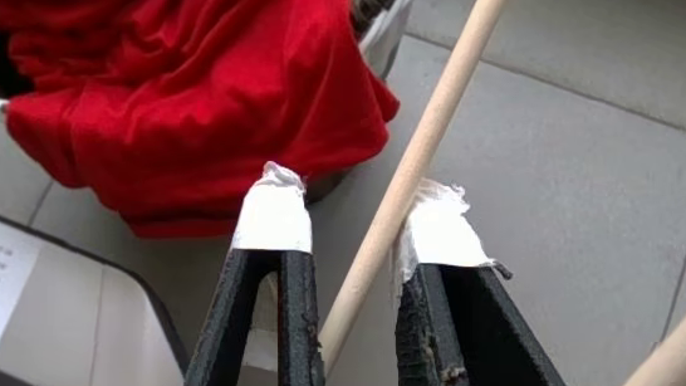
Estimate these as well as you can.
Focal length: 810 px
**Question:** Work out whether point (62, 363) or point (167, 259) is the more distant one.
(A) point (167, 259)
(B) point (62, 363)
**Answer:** A

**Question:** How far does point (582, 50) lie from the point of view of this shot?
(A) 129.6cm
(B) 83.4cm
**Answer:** B

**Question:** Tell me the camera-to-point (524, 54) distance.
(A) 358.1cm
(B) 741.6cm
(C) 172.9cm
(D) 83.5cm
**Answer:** D

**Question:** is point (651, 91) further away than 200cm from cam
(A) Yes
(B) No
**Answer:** B

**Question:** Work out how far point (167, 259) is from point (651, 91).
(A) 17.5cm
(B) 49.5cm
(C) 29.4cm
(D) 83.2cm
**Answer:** B

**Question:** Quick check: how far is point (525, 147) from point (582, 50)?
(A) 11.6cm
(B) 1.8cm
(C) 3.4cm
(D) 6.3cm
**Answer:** A

